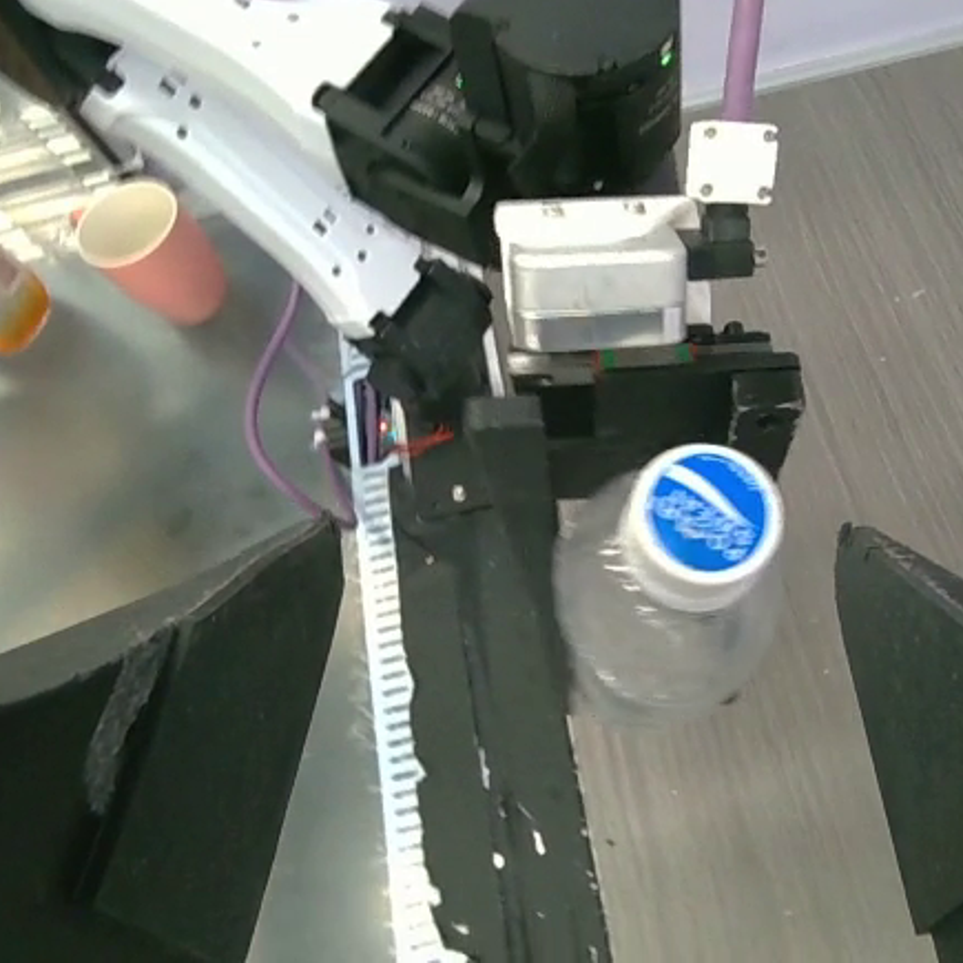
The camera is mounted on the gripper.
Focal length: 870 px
Is the cap @ (700, 532)'s pixel x-coordinate greater than half the image width? -> yes
Which side edge, left or right, could the cap @ (700, 532) reach with the shorter sideways trip? -> right
